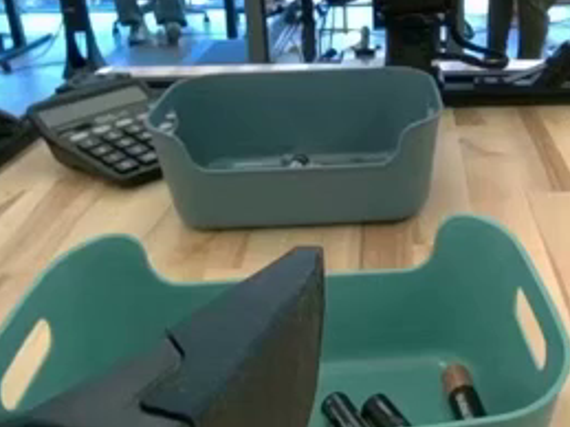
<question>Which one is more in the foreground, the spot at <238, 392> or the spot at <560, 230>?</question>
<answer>The spot at <238, 392></answer>
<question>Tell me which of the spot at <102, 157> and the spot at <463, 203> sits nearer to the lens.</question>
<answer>The spot at <463, 203></answer>
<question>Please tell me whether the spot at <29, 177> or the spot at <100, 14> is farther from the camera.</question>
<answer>The spot at <100, 14></answer>
